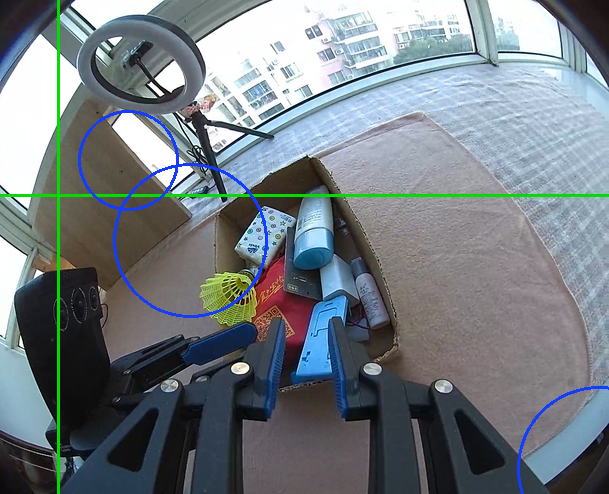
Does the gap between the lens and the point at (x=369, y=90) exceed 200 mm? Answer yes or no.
yes
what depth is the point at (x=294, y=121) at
482 mm
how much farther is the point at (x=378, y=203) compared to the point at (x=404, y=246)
40 mm
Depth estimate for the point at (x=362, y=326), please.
211 mm
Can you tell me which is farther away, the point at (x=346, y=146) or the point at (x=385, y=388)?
the point at (x=346, y=146)
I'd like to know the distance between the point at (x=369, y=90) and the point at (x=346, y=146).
235 mm
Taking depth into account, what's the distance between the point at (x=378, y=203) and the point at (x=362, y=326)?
162 mm
